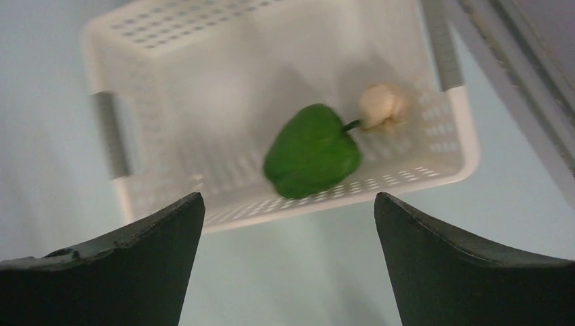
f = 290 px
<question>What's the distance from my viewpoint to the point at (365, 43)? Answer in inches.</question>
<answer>Roughly 11.5in.</answer>
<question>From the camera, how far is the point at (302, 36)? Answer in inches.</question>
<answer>Roughly 12.0in.</answer>
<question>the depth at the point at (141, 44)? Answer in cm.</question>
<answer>Roughly 30.0cm.</answer>
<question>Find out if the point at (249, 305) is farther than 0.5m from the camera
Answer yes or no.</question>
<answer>No.</answer>
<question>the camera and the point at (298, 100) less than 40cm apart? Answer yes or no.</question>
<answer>Yes.</answer>
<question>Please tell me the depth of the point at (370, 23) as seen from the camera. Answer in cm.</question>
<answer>Roughly 28.9cm.</answer>
